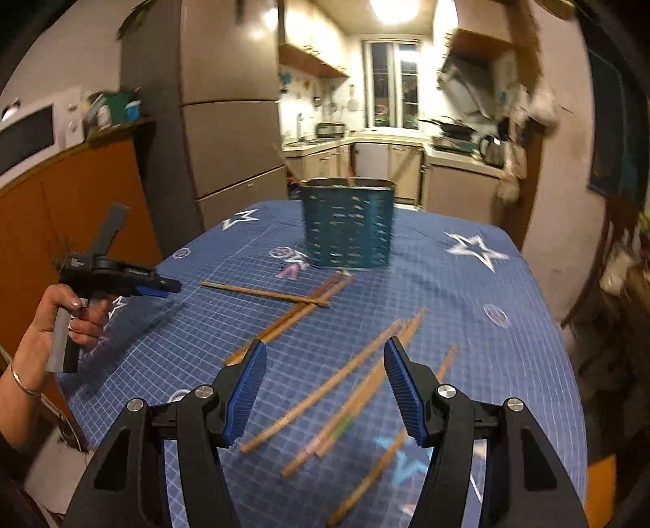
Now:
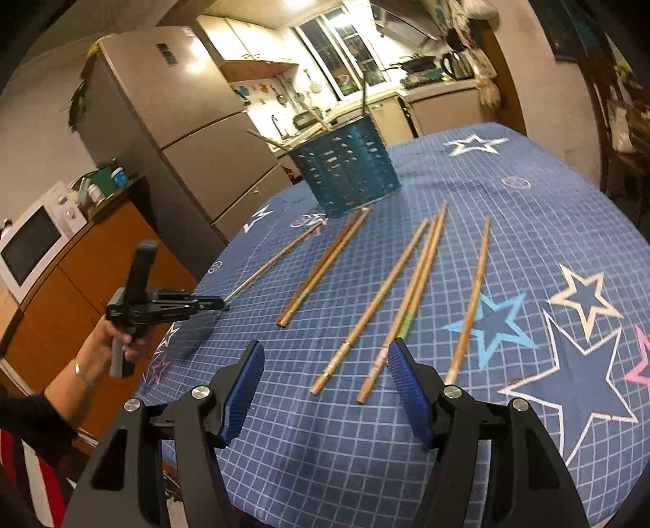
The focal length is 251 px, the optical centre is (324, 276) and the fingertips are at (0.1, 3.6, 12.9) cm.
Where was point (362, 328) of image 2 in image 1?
[304, 410]
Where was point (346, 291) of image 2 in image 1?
[299, 362]
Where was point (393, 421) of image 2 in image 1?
[304, 501]
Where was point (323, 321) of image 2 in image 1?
[268, 383]
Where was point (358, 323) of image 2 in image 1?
[302, 403]
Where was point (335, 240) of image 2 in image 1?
[307, 296]
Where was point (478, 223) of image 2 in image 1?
[444, 347]
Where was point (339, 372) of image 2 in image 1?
[270, 441]
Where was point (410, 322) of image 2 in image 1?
[347, 424]
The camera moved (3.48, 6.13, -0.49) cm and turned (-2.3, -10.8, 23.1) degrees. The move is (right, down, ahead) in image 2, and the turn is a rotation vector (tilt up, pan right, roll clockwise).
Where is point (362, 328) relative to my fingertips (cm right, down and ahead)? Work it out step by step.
Match in image 1: (304, 410)
Lens distortion: too large to triangulate
Estimated depth: about 21.8 cm
Right of the camera = (x - centre x) * depth / focal length = (362 - 324) * 21.8 / 251 = 3.3 cm
Down from the camera = (y - centre y) * depth / focal length = (328 - 276) * 21.8 / 251 = 4.5 cm
From the fingertips = (right, down, depth) - fingertips = (3.3, 4.5, 21.8) - (0.1, 3.6, 12.9) = (3.2, 0.9, 8.9) cm
Would closing now pinch that exact spot? no
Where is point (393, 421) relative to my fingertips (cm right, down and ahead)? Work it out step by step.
Match in image 1: (304, 501)
Lens distortion: too large to triangulate
Estimated depth: about 14.5 cm
Right of the camera: about 4.7 cm
Down from the camera: about 9.8 cm
From the fingertips = (right, down, depth) - fingertips = (4.7, 9.8, 14.5) - (0.1, 3.6, 12.9) = (4.6, 6.2, 1.6) cm
Would closing now pinch that exact spot? no
